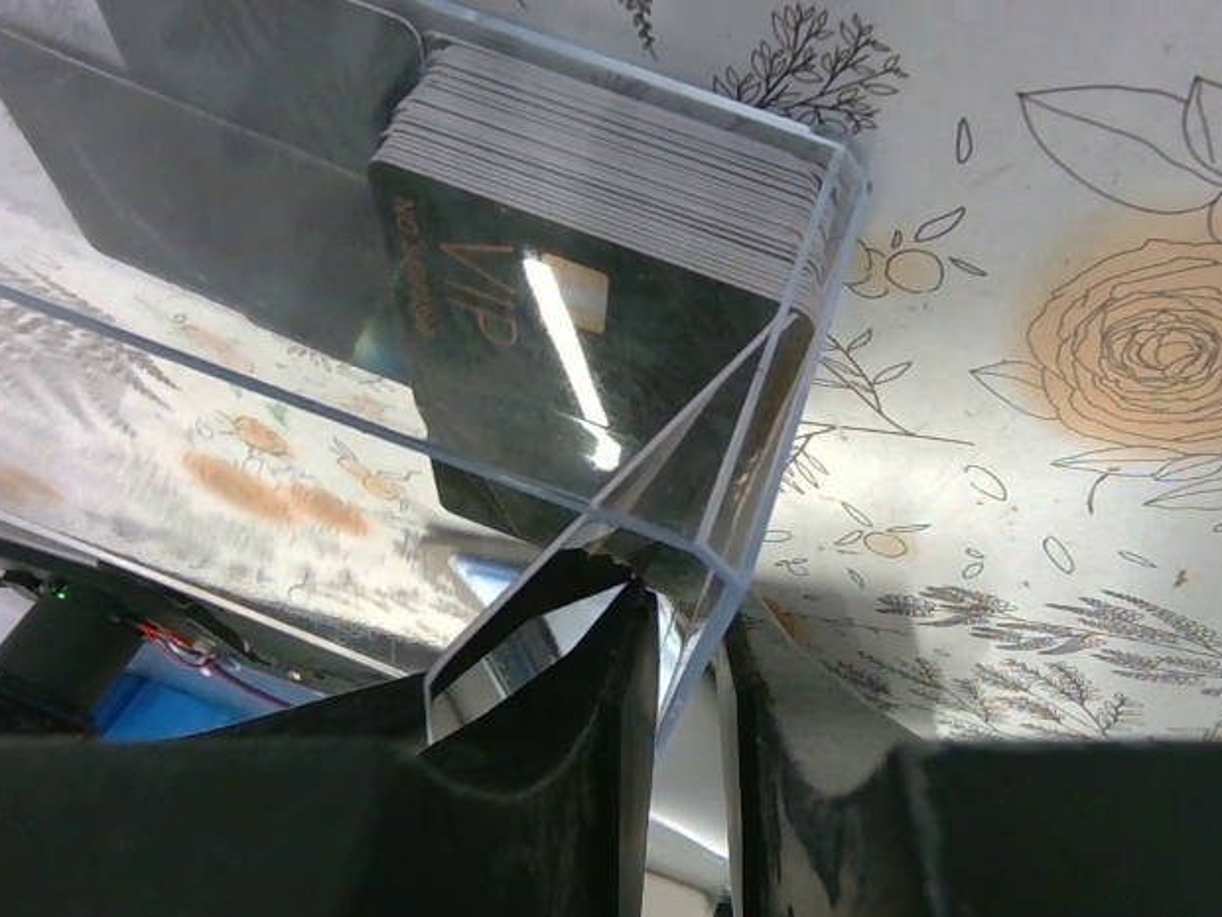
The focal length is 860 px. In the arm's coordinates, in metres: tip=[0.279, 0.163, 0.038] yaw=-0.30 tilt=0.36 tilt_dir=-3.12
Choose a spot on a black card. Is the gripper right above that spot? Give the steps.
Black card: at (215, 208)
Going straight down, the gripper lands at: (687, 586)
Gap right in the image: about -0.109 m
Gap up in the image: about 0.028 m
Image right, in the arm's axes = (cos(yaw), sin(yaw)) = (cos(-0.30), sin(-0.30)) = (0.955, -0.296)
Image up, in the arm's axes = (-sin(yaw), cos(yaw)) = (0.296, 0.955)
Move = gap right * image right + gap up * image up = -0.109 * (0.955, -0.296) + 0.028 * (0.296, 0.955) = (-0.096, 0.059) m
New position = tip + move = (0.279, 0.163) + (-0.096, 0.059) = (0.183, 0.222) m
Length of the move = sqrt((-0.096)^2 + 0.059^2) = 0.113 m
Lined up (within 0.02 m)? 0.113 >= 0.02, so no
